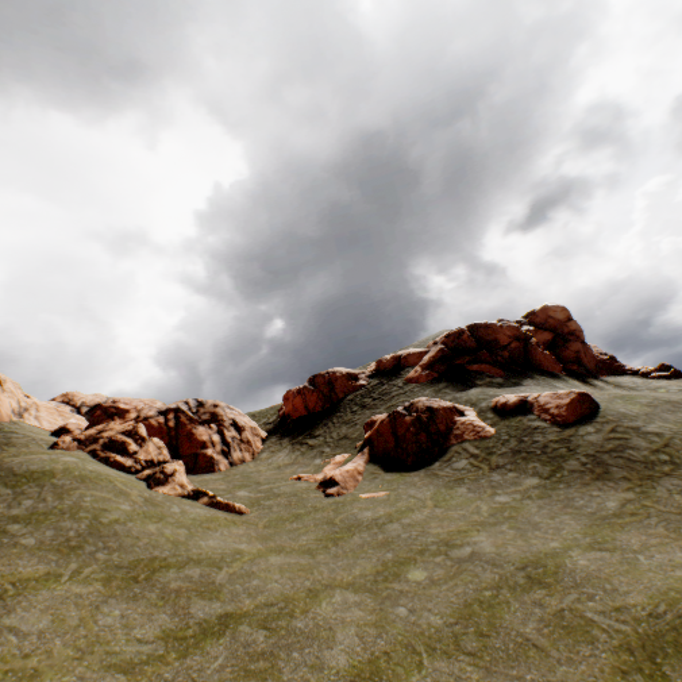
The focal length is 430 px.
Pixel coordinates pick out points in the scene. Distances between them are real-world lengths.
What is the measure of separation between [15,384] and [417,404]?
50.9 metres

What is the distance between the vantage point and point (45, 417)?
163ft

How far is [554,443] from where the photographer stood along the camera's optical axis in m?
20.5

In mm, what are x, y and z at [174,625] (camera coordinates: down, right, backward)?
(6824, -3975, -10229)

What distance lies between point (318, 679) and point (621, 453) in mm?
15800

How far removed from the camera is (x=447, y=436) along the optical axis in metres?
24.0

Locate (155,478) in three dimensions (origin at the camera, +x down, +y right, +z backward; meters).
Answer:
(6.40, -8.54, -19.61)

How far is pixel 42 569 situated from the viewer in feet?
37.8

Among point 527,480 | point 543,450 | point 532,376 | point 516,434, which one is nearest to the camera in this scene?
point 527,480

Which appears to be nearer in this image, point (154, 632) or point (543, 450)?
point (154, 632)

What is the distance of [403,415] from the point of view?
84.5 feet

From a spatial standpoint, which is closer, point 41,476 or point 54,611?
point 54,611

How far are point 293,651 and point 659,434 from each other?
58.4ft

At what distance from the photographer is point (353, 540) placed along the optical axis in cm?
1535

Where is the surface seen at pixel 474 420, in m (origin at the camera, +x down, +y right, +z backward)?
(4.49, 7.38, -24.46)

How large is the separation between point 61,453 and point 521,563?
19905 millimetres

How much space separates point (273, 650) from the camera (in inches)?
372

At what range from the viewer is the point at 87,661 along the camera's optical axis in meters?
8.71

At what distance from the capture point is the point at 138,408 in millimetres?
30594

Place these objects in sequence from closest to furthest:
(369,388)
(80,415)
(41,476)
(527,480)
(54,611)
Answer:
(54,611) → (41,476) → (527,480) → (369,388) → (80,415)

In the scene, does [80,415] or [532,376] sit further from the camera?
[80,415]

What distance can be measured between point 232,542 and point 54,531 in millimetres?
5593

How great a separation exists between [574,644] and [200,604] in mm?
8627
